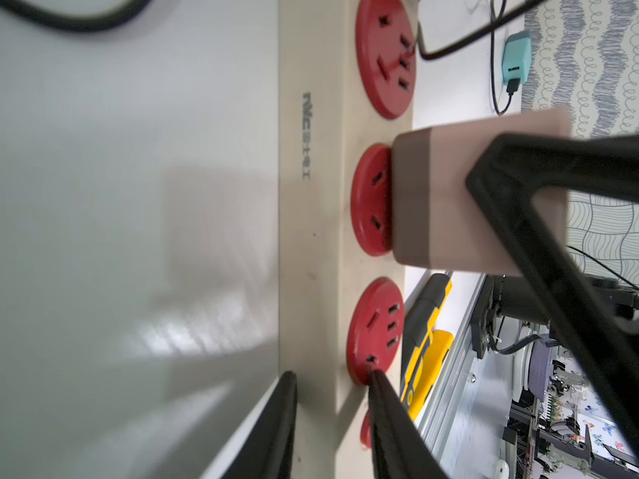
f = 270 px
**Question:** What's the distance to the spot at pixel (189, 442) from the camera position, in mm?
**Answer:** 80 mm.

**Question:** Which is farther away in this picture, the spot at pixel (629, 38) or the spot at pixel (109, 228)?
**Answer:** The spot at pixel (629, 38).

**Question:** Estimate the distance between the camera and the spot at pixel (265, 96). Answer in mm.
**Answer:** 84 mm.

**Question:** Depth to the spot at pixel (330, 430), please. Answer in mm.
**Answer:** 85 mm.

